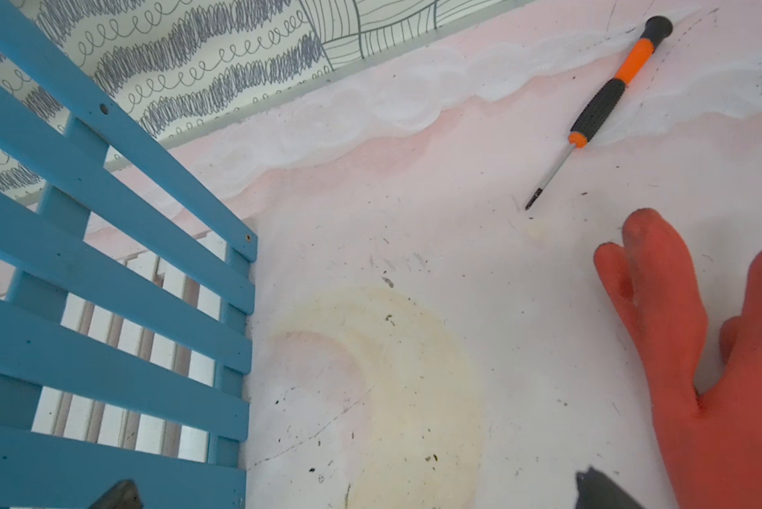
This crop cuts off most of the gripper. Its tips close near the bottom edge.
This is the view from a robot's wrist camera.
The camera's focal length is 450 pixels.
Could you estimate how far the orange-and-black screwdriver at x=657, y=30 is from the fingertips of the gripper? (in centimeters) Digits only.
31.4
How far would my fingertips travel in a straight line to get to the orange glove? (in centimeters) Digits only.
16.0
